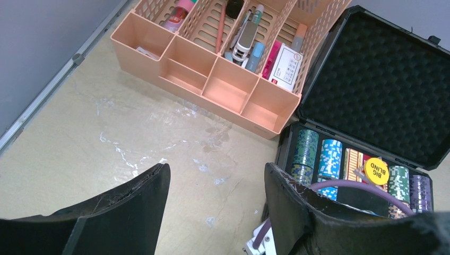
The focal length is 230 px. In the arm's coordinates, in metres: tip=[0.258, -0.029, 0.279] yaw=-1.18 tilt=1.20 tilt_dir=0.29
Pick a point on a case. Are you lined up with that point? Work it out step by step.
Case: pixel (375, 102)
Going straight down, the gripper lands at: (183, 196)
Error right in the image ≈ 0.354 m
Error up in the image ≈ 0.177 m
Image right, in the arm's axes = (cos(yaw), sin(yaw)) = (cos(-1.18), sin(-1.18)) = (0.381, -0.925)
Image up, in the arm's axes = (-sin(yaw), cos(yaw)) = (0.925, 0.381)
Move = error right · image right + error up · image up = 0.354 · (0.381, -0.925) + 0.177 · (0.925, 0.381) = (0.299, -0.260) m
New position = tip + move = (0.258, -0.029) + (0.299, -0.260) = (0.557, -0.289) m
Distance to move = √(0.299² + (-0.260)²) = 0.396 m
Lined up (within 0.02 m)? 0.396 ≥ 0.02, so no
